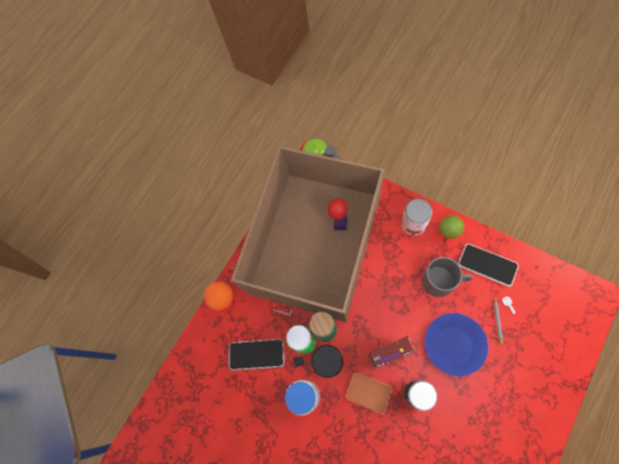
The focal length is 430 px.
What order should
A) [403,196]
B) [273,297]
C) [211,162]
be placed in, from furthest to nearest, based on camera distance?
[211,162] > [403,196] > [273,297]

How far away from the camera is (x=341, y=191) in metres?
1.33

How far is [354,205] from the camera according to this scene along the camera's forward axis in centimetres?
131.7

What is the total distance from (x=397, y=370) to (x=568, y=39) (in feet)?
6.94

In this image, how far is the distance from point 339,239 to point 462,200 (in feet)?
3.32

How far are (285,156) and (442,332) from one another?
2.146 ft

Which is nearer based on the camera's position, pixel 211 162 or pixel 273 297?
pixel 273 297

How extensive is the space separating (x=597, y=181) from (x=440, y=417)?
1530 mm

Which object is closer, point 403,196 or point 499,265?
point 499,265

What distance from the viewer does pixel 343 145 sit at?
7.266ft

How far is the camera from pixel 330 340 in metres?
1.19

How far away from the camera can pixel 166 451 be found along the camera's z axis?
1.15m

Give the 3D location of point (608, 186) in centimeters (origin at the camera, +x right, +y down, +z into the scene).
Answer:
(138.4, -21.2, 200.6)

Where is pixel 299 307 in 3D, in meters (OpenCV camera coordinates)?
(-0.028, 0.212, 1.213)

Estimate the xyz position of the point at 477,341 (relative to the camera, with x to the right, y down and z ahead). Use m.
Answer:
(0.444, 0.291, 1.148)

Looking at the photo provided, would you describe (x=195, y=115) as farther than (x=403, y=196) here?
Yes

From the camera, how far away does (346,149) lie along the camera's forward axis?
220.6 centimetres

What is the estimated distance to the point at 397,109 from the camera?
2.25 metres

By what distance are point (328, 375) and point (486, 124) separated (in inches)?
63.69

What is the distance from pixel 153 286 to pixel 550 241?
184.8cm

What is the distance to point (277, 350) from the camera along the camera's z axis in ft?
3.92

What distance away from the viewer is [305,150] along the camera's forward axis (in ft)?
4.36

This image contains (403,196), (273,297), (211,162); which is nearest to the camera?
(273,297)
